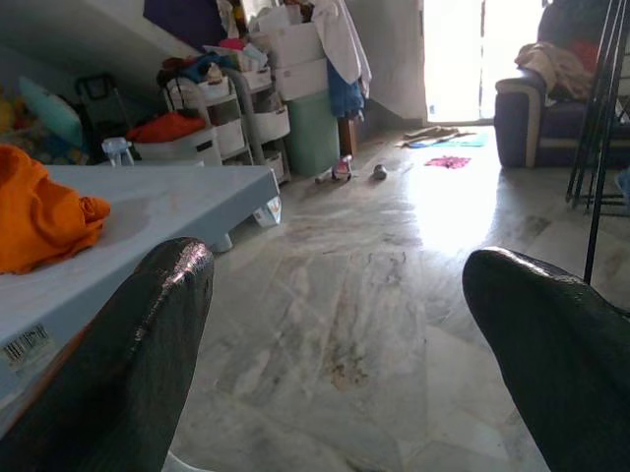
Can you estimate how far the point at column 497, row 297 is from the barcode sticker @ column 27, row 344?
38.9 cm
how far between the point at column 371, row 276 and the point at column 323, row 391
55.8 cm
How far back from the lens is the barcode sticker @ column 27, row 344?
33.9 cm
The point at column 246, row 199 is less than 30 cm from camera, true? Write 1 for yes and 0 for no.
0
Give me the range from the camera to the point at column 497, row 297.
9.0 cm
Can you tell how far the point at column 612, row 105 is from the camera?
113.7 cm
